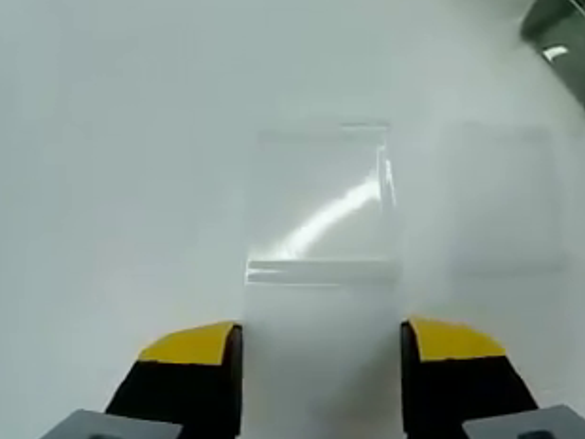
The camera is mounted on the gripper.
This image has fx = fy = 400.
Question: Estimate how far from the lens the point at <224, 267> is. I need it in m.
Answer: 0.14 meters

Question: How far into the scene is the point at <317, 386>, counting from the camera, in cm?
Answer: 13 centimeters

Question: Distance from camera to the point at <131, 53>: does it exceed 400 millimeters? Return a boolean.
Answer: false

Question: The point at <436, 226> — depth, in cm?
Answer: 14 centimeters

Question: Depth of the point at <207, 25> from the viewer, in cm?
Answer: 16 centimeters

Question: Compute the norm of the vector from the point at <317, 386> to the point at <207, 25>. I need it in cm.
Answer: 16 centimeters

